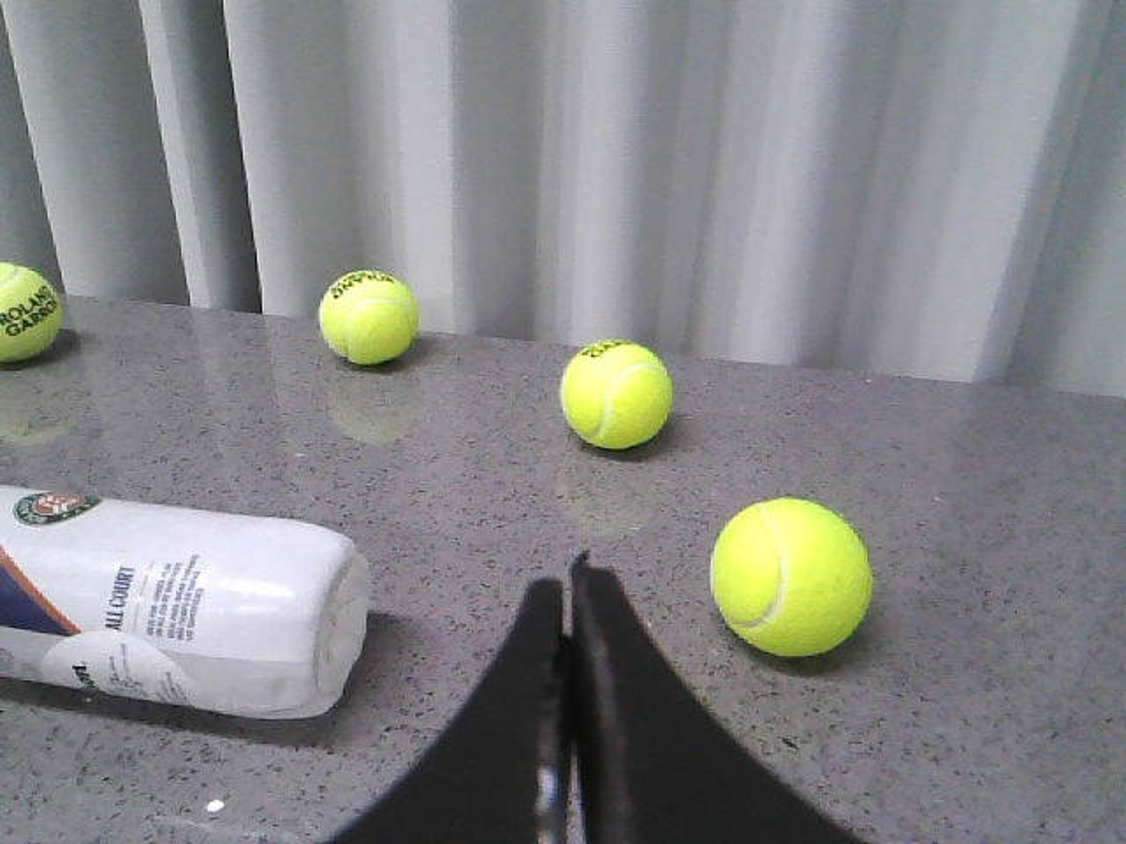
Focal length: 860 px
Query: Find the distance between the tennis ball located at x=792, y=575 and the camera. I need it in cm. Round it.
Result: Roughly 35cm from the viewpoint.
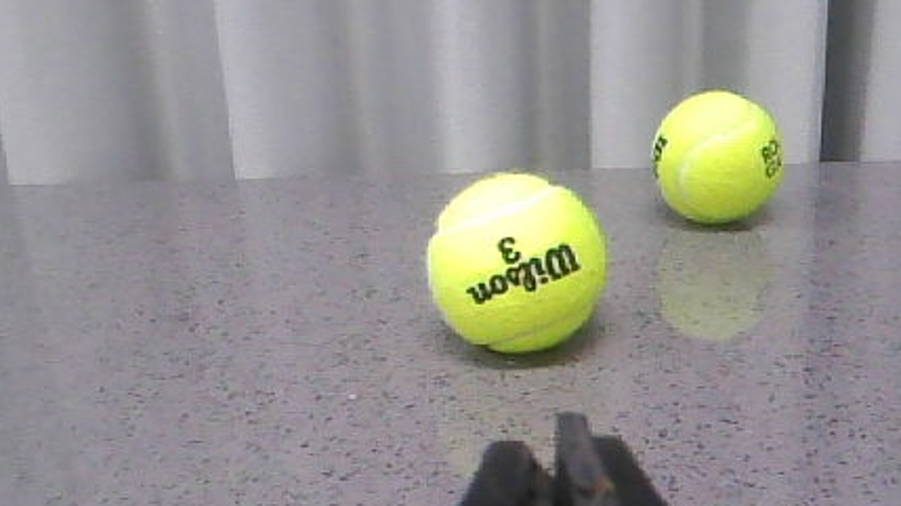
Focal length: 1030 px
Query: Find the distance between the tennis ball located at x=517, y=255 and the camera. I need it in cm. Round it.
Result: Roughly 36cm from the viewpoint.
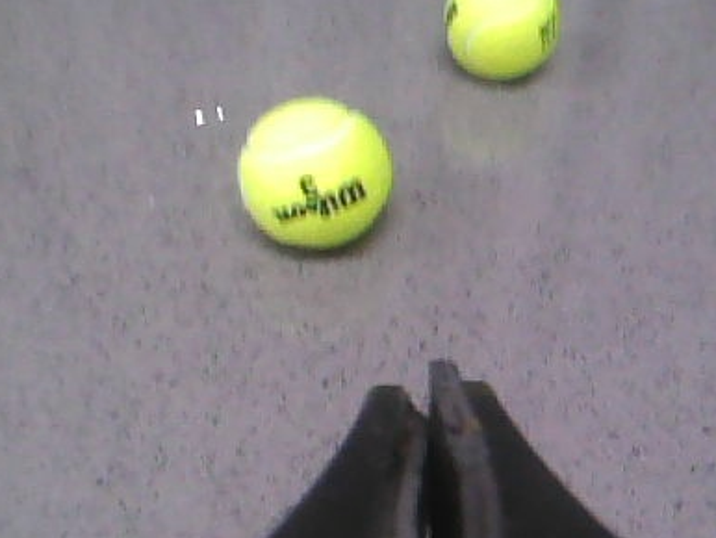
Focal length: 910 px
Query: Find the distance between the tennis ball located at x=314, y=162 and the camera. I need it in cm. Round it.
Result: Roughly 38cm from the viewpoint.
